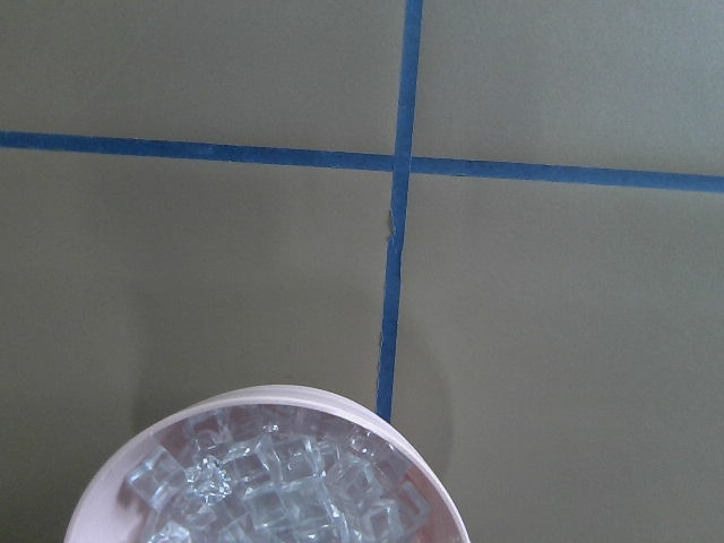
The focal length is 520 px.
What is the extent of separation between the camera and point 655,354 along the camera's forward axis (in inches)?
13.36

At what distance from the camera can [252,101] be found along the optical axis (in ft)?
1.048

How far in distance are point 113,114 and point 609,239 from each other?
0.317m

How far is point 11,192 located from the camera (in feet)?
1.070

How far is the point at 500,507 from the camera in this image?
1.153 feet

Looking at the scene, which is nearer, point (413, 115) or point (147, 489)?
point (147, 489)

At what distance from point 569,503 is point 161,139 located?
0.356 meters

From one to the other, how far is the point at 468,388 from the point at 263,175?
0.190 meters

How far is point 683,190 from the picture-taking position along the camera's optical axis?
0.326 meters

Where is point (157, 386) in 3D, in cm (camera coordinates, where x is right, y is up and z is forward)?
(-13.4, -7.6, 34.1)

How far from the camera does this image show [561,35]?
1.032ft

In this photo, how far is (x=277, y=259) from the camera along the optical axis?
13.04 inches

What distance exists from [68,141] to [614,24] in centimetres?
34.1

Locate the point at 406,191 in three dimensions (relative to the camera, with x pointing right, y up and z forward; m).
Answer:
(0.027, 0.049, 0.326)

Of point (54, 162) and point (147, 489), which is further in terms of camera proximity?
point (54, 162)

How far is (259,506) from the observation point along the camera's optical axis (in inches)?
11.22

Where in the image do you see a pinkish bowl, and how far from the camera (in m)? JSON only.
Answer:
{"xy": [273, 396], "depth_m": 0.243}

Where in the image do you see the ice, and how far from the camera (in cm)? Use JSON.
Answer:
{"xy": [282, 488], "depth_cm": 28.3}
